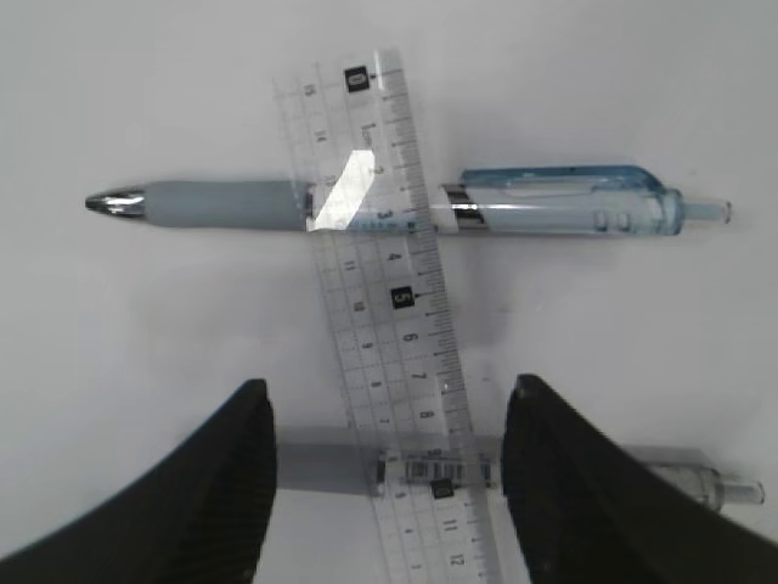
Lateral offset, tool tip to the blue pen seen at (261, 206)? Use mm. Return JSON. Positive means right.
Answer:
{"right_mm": -28}
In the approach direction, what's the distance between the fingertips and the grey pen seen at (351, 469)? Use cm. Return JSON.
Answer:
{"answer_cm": 1.8}
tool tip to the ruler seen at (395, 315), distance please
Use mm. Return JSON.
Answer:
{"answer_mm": 30}
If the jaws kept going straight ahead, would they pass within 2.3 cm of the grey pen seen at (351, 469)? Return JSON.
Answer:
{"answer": false}
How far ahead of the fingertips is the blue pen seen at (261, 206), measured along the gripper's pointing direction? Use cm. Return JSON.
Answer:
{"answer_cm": 3.5}
